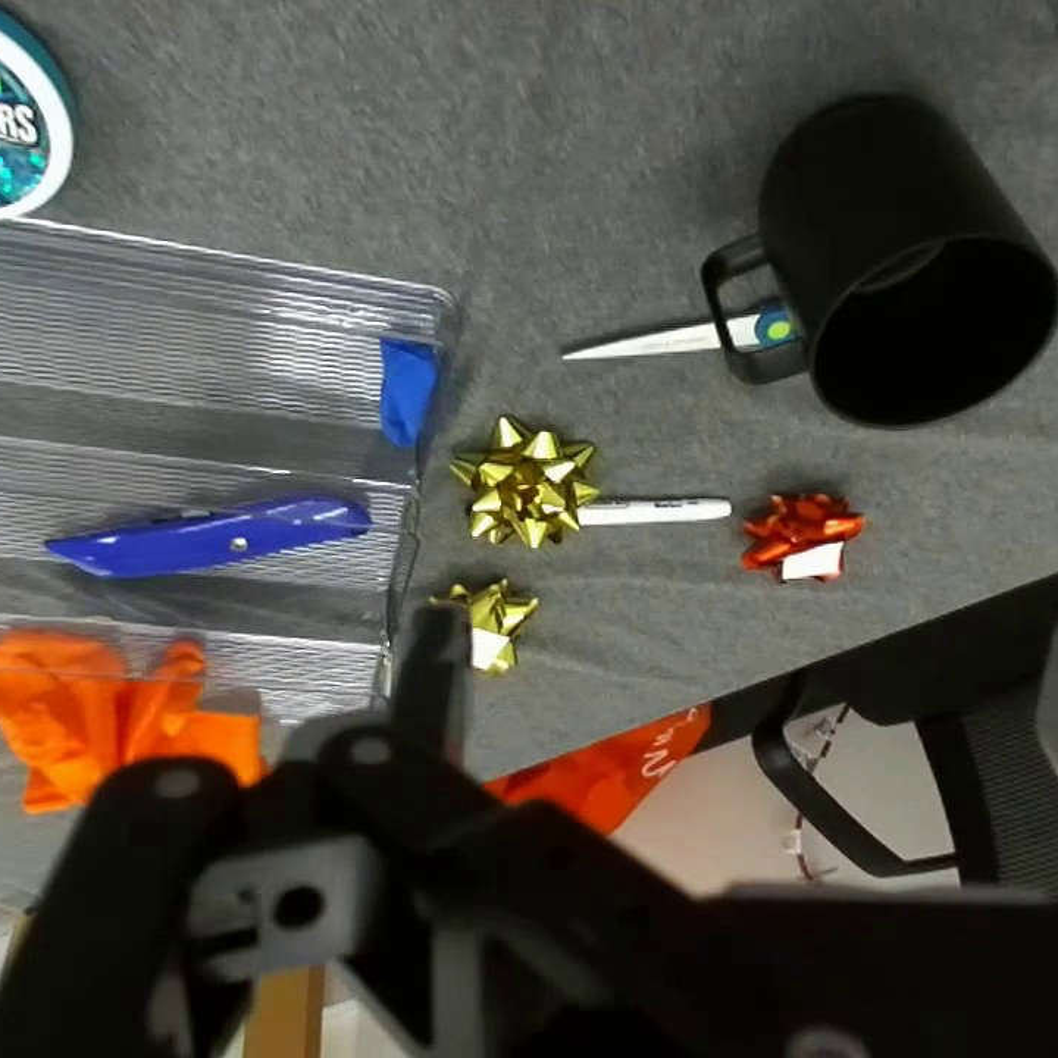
Q: Determine the physical width of the black mug. Answer in mm.
A: 103 mm
Q: What's the distance to the black mug from the camera position? Answer in mm.
A: 339 mm
